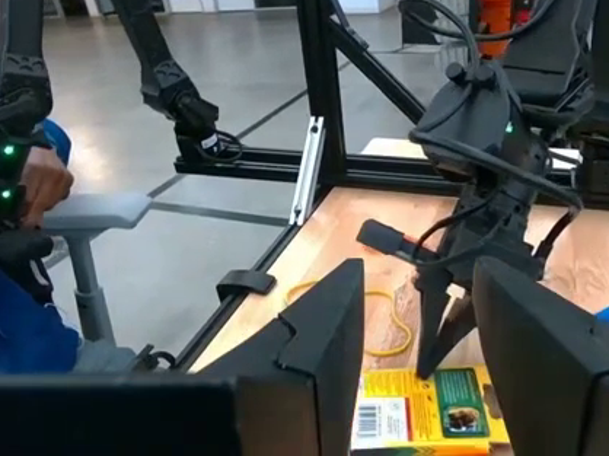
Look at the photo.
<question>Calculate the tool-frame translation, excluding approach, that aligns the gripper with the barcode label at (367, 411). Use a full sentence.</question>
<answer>Before approaching the barcode label at (367, 411), the arm must first move 1.4 cm to the left and 22.7 cm down.</answer>
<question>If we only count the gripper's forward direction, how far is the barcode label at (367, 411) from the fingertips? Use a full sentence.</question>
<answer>Along the tool axis, the barcode label at (367, 411) sits beyond the tool tip by 18.5 cm.</answer>
